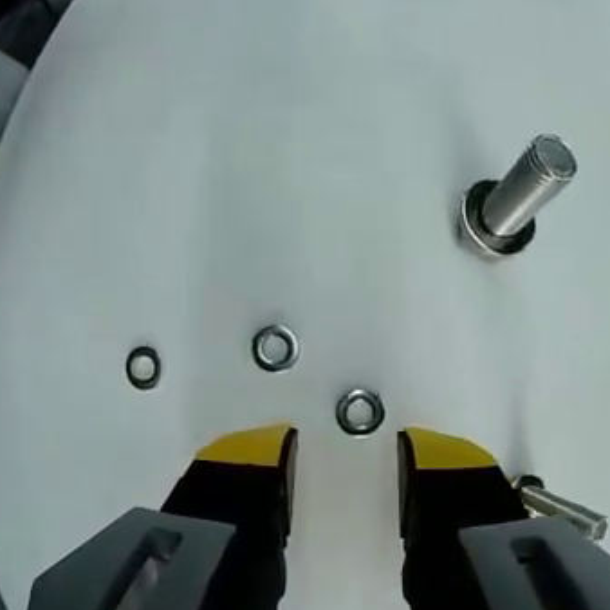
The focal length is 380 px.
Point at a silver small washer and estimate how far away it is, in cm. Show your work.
Location: (273, 365)
Edge pixels: (251, 349), (298, 349)
Size in the image = 298 - 251 = 47 px
Physical size ≈ 1.9 cm
Depth = focal length × physical size / size in the image = 380 × 1.9 / 47 = 15.4 cm
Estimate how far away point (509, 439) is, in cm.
13.8
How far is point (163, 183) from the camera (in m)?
0.17
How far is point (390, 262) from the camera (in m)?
0.16
